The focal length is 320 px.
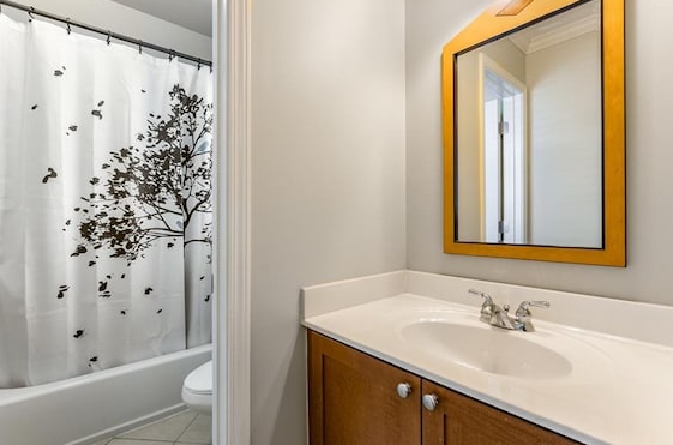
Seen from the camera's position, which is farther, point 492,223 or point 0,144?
point 0,144

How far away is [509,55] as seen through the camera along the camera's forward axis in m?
1.16

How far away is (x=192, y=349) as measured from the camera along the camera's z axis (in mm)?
2036

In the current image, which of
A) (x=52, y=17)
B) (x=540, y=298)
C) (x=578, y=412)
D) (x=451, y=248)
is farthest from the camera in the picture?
(x=52, y=17)

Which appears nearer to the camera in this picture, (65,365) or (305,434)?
(305,434)

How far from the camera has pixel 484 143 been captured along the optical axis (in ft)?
4.02

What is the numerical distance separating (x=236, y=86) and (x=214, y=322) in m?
0.72

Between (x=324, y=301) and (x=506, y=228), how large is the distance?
0.70m

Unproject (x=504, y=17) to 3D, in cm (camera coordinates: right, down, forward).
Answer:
(60, -73, 115)

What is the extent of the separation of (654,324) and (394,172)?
95cm

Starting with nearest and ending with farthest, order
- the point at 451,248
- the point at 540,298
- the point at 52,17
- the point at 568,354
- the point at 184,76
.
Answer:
the point at 568,354
the point at 540,298
the point at 451,248
the point at 52,17
the point at 184,76

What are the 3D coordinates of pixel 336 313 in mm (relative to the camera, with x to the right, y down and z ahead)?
(0, 325, 1164)

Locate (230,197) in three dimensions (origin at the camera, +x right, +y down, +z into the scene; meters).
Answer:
(-0.31, -0.08, 0.96)

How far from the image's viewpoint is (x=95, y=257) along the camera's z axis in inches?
67.8

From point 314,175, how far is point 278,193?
0.53ft

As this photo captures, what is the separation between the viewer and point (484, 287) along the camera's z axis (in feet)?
3.91

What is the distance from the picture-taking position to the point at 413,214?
1.45 m

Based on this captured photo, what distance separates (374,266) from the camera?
134 cm

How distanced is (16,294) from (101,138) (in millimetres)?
846

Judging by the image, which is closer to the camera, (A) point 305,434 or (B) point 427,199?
(A) point 305,434

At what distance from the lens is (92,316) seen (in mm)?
1713

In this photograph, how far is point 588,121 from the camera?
985 millimetres

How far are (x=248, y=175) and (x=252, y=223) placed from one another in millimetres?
147
